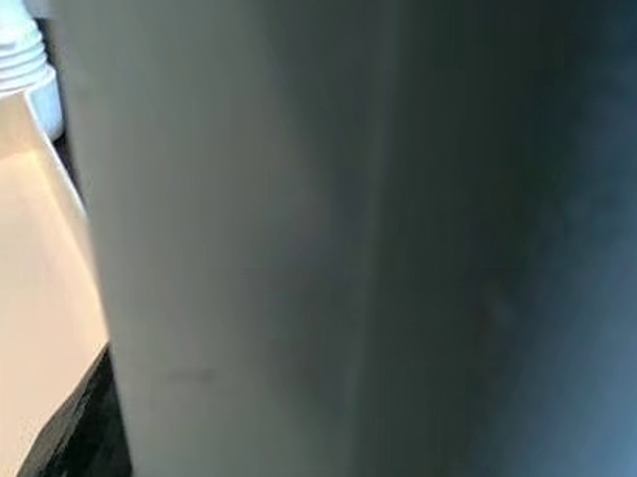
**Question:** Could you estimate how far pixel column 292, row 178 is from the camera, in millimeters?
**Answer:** approximately 39 mm

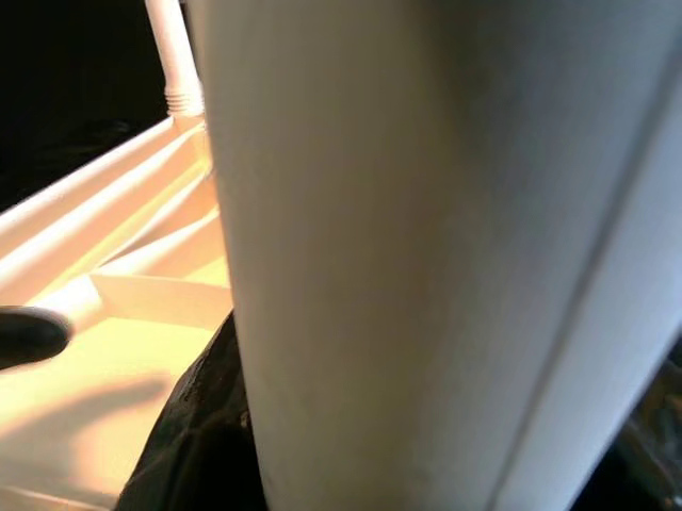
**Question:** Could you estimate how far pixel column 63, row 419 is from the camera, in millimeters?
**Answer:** approximately 201 mm

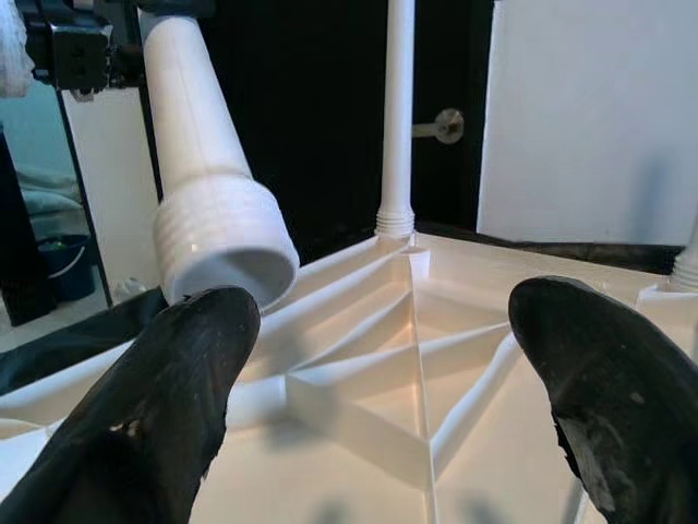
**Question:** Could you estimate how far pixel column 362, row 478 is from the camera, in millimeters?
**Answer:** approximately 243 mm

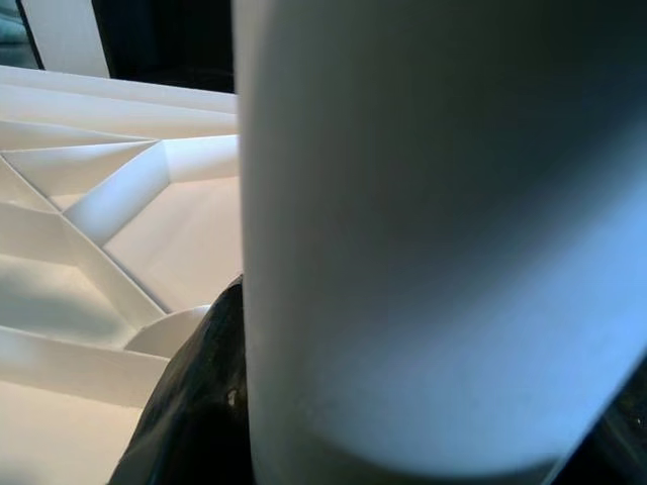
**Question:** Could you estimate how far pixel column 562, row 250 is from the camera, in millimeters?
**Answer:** approximately 47 mm

